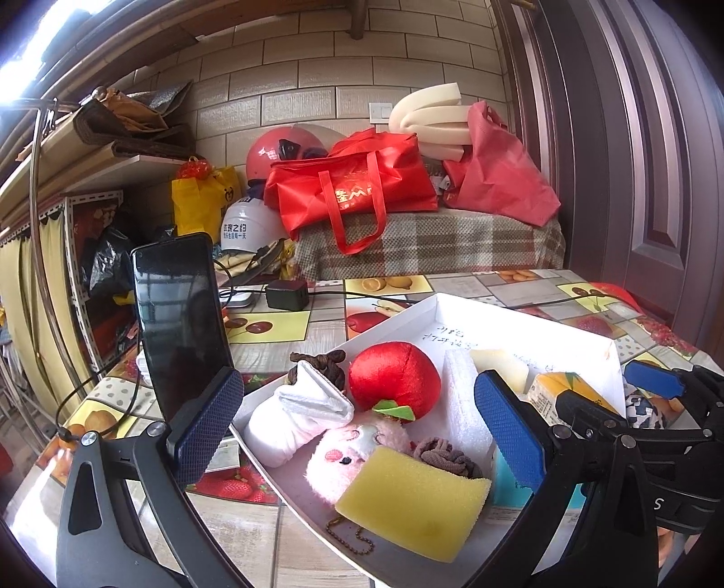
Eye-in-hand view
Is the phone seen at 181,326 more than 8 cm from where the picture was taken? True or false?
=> True
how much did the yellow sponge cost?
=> i can't tell what the sponge cost from a photo.
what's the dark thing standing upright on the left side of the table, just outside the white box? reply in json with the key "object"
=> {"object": "phone"}
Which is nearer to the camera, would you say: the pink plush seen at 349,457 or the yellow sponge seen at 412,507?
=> The pink plush seen at 349,457 and the yellow sponge seen at 412,507 differ in depth, and the closer of them is the yellow sponge.
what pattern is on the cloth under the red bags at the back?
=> it has a plaid pattern.
